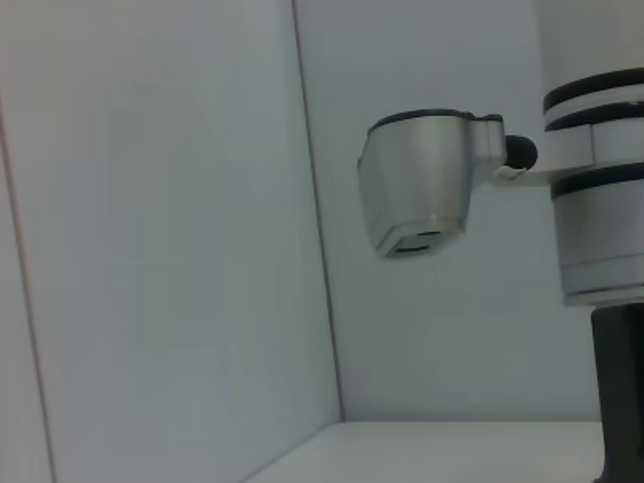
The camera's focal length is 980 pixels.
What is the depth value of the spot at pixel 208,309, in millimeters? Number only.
714
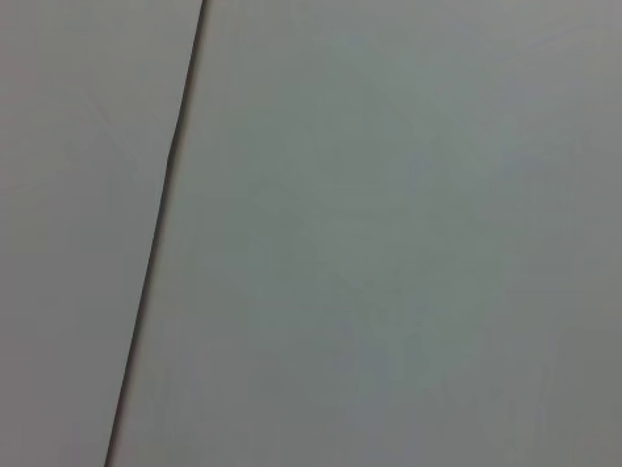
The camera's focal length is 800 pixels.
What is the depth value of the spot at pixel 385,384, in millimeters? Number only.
469
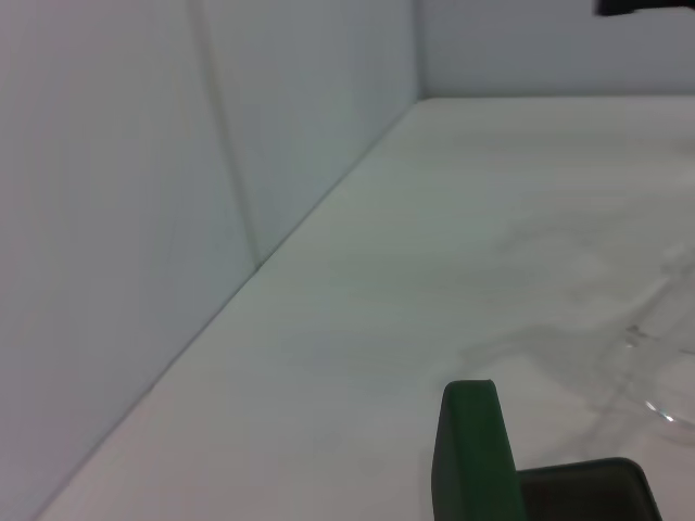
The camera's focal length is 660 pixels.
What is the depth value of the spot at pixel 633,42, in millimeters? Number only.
683
